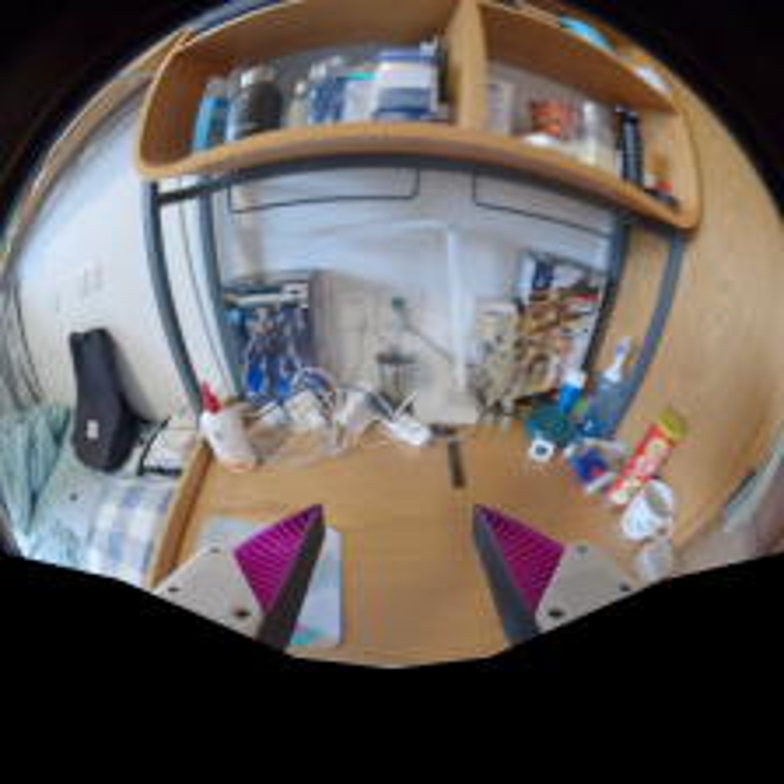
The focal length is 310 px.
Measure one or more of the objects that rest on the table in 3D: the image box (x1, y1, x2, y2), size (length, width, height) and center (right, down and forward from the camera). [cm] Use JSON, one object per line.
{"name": "white power strip", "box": [382, 413, 430, 448], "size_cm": [9.8, 3.3, 5.3], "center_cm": [2.9, 8.3, 60.3]}

